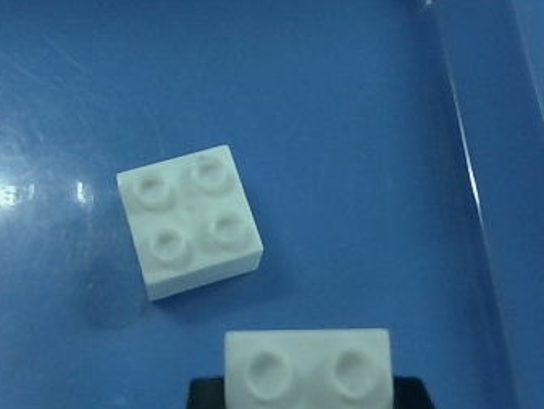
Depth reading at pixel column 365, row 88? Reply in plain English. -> I'd say 23.9 centimetres.
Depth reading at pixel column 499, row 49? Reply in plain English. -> I'd say 22.6 centimetres.
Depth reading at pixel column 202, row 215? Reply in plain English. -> I'd say 19.7 centimetres.
